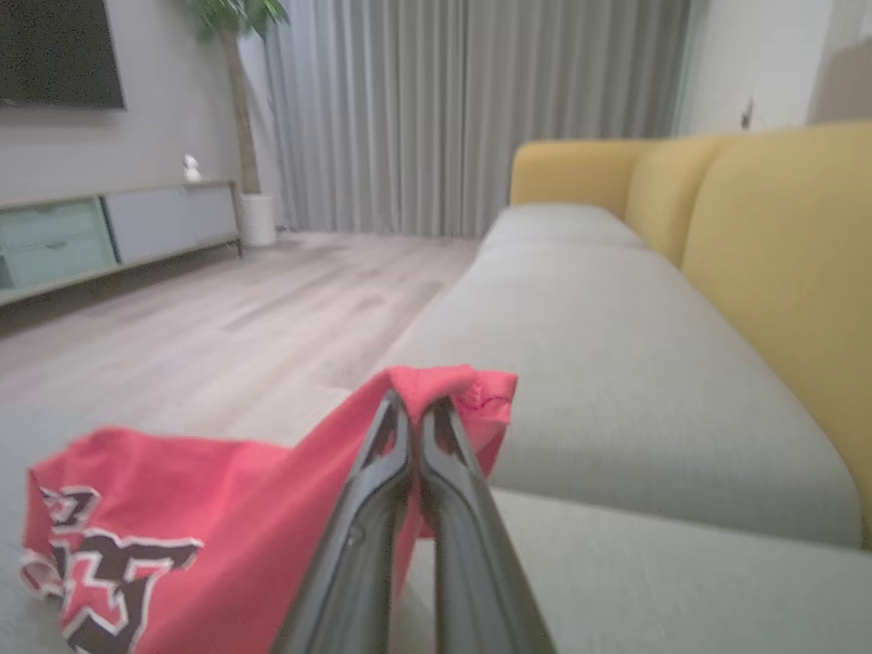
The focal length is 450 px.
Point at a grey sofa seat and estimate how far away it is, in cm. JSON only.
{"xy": [662, 428], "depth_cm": 47.2}
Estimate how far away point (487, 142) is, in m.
3.283
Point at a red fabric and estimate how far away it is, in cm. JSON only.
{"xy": [178, 520], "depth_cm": 24.1}
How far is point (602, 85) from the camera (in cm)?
296.0
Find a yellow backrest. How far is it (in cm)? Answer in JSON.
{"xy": [840, 243], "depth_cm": 56.8}
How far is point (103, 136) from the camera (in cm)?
231.1
